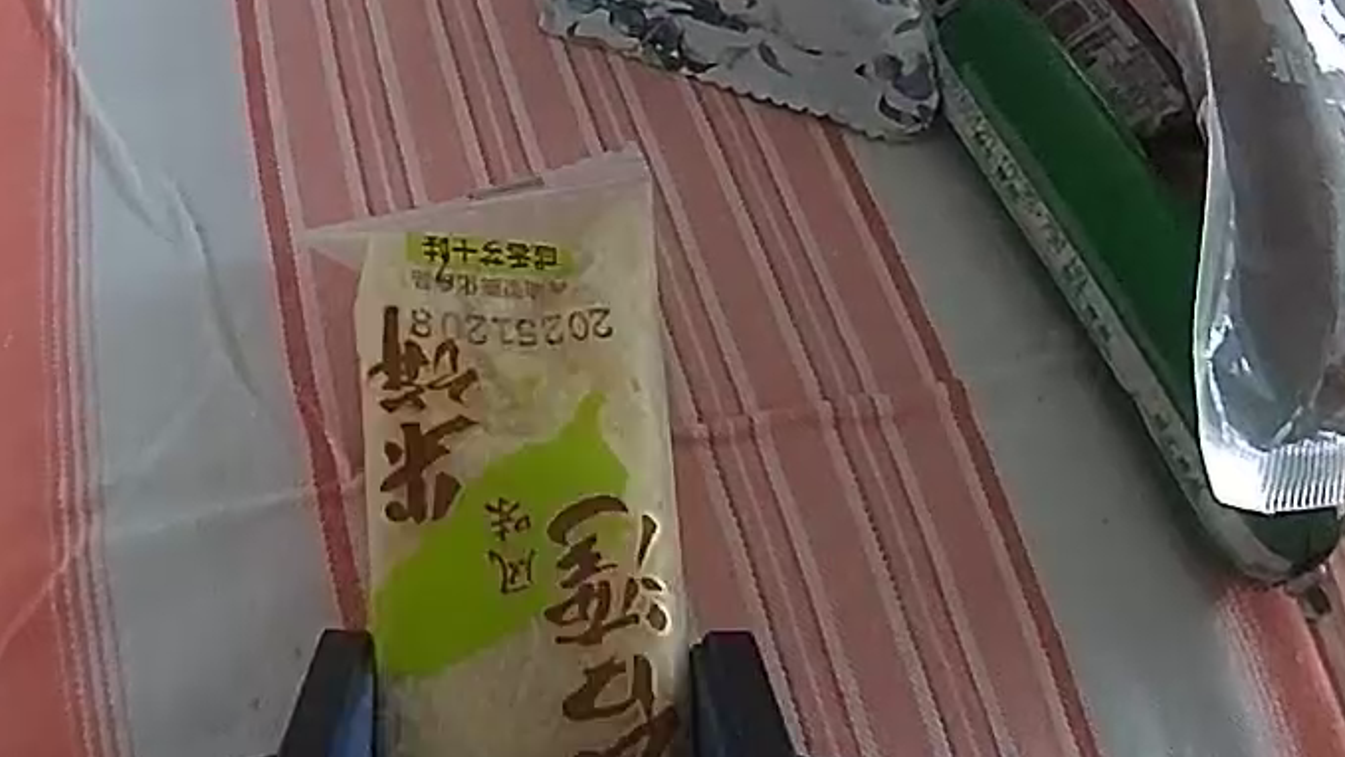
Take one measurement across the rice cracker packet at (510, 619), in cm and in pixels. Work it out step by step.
Physical span ≈ 3.1 cm
Edges: (365, 627), (691, 610)
Span in pixels = sqrt((691 - 365)^2 + (627 - 610)^2) = 326 px
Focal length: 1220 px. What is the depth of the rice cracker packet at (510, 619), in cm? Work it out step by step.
Depth = focal length * physical span / span in pixels = 1220 * 3.1 / 326 = 11.6 cm
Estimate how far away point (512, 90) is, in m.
0.175
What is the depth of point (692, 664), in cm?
11.3
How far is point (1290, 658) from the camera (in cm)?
14.1
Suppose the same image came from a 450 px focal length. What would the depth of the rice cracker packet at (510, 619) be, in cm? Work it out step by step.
Depth = focal length * physical span / span in pixels = 450 * 3.1 / 326 = 4.3 cm
